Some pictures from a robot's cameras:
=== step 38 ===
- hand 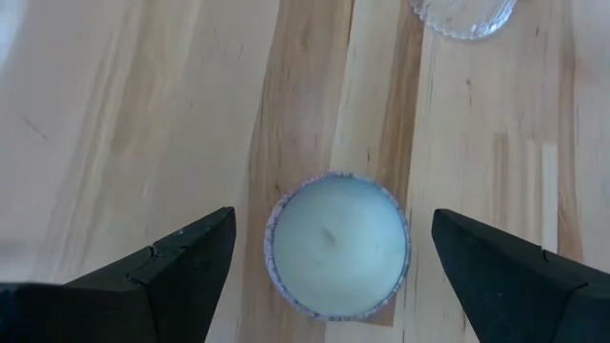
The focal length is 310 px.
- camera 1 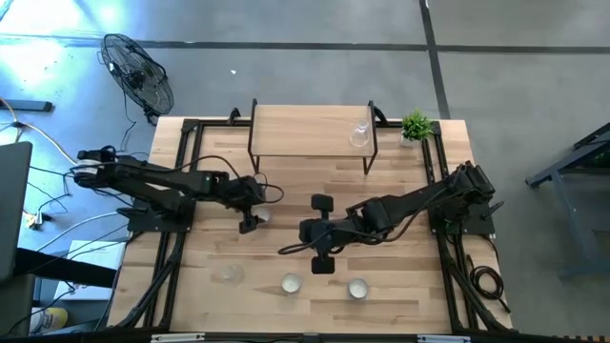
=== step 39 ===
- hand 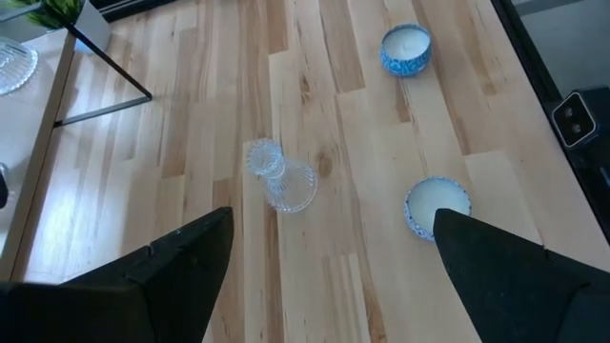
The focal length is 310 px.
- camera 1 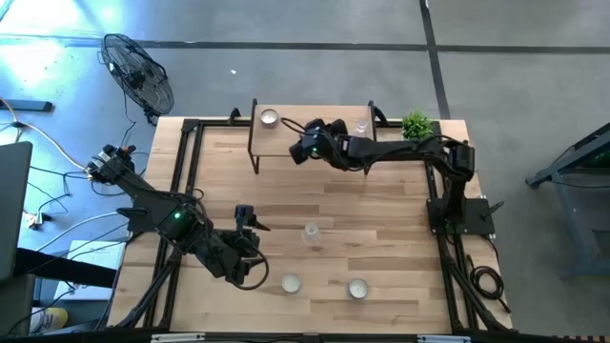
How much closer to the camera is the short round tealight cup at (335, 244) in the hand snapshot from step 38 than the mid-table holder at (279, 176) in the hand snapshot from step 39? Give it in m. 0.193 m
